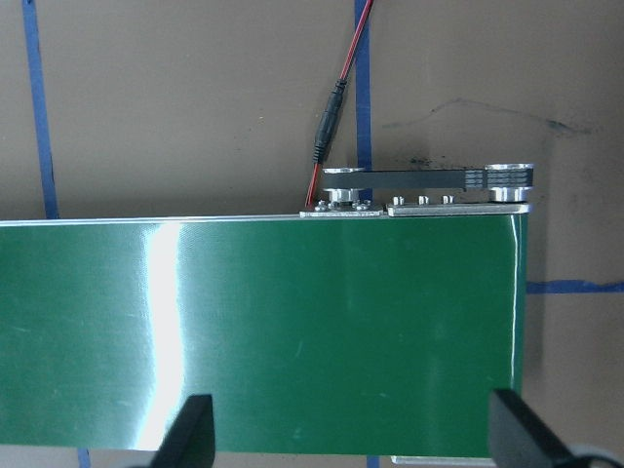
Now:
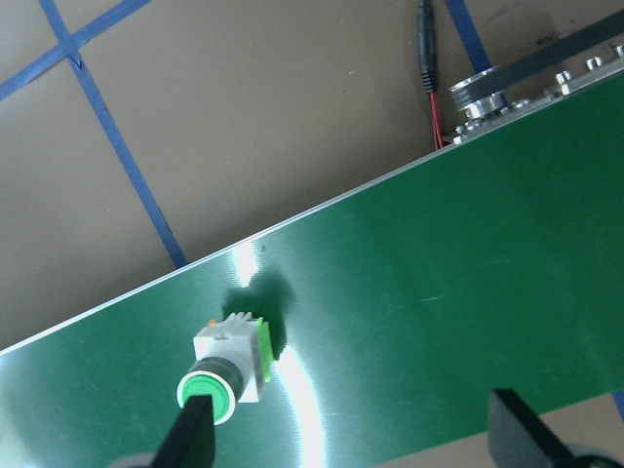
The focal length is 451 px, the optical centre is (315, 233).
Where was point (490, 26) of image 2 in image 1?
[382, 132]
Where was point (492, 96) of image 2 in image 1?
[351, 190]
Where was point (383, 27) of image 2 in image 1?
[300, 94]
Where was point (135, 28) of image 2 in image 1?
out of view
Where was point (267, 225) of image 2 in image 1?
[141, 212]
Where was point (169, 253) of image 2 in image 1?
[44, 199]
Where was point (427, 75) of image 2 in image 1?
[318, 148]
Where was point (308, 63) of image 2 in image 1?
[229, 93]
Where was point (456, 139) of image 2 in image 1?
[301, 214]
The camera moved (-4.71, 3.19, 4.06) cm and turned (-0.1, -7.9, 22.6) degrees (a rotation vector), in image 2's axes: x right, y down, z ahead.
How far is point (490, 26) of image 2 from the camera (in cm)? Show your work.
Same point in image 1: (382, 132)
Lens distortion: small
Without the rotation = (382, 132) rotated by (0.1, 7.9, -22.6) degrees = (400, 98)
Parallax in x = 400 - 490 = -90 px
Pixels from centre = 400 - 315 = 85 px
Depth = (focal length · move right - pixels from centre · move ahead) / parallax = (451 · (-4.71) - 85 · 4.06) / (-90) = (-2124.21 - 345.1) / (-90) = -2469.31 / (-90) = 27.4 cm
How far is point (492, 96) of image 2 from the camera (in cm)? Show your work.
Same point in image 1: (351, 190)
Lens distortion: small
Without the rotation = (351, 190) rotated by (0.1, 7.9, -22.6) degrees = (393, 165)
Parallax in x = 393 - 492 = -99 px
Pixels from centre = 393 - 315 = 78 px
Depth = (focal length · move right - pixels from centre · move ahead) / parallax = (451 · (-4.71) - 78 · 4.06) / (-99) = (-2124.21 - 316.68) / (-99) = -2440.89 / (-99) = 24.7 cm
